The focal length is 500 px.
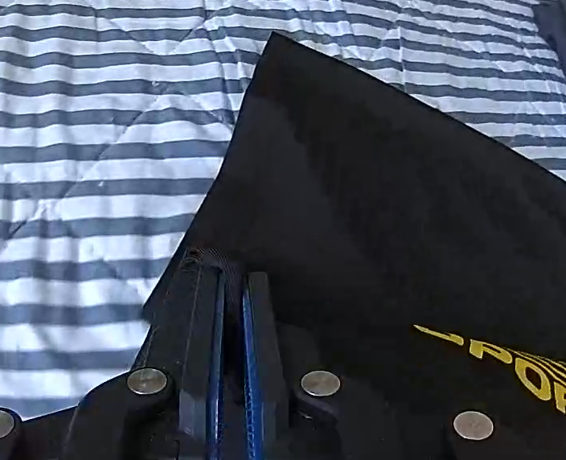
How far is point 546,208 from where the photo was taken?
313 mm

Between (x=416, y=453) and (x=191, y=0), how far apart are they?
0.322 m

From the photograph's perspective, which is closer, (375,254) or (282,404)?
(282,404)

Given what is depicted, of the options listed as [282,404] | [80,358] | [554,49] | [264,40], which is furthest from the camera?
[554,49]

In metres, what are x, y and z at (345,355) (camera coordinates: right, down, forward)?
(0.031, 0.063, 0.236)

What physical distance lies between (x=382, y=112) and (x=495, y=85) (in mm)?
134

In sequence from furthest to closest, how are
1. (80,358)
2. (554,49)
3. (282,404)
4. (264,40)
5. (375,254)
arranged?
(554,49)
(264,40)
(375,254)
(80,358)
(282,404)

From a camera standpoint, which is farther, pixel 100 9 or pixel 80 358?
pixel 100 9

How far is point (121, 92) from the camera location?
0.875 ft

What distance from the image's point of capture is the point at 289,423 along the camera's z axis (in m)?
0.077

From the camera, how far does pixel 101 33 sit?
279 mm

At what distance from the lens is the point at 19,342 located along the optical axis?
193 millimetres

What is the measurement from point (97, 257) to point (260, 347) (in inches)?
6.14

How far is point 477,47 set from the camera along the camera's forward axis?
1.248 feet

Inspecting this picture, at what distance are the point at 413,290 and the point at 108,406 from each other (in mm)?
217

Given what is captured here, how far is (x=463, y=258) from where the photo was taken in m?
0.282

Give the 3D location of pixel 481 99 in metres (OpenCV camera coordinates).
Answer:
(0.158, -0.096, 0.351)

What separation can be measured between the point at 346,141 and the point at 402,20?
149mm

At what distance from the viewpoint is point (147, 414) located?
74mm

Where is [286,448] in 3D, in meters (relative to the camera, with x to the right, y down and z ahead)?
(0.001, 0.034, 0.071)

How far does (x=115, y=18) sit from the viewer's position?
28.8cm

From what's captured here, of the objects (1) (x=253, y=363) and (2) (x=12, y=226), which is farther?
(2) (x=12, y=226)

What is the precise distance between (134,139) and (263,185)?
76 mm
